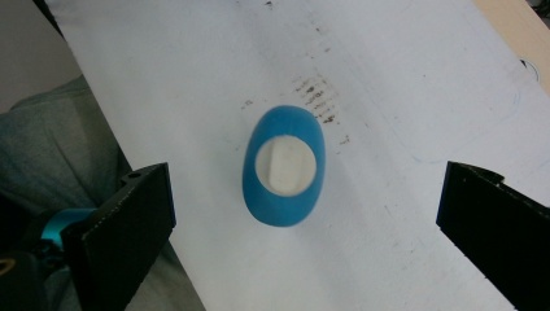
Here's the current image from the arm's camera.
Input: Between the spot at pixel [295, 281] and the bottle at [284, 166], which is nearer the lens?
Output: bottle at [284, 166]
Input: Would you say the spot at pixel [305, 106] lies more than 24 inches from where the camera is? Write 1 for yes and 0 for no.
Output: 0
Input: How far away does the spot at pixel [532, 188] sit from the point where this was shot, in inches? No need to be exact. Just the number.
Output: 13
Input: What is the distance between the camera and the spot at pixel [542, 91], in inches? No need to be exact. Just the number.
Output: 14
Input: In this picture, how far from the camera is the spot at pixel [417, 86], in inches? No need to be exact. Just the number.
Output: 14
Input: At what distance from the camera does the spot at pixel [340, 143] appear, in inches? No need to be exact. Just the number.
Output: 14
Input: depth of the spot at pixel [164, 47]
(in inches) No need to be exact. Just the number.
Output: 14
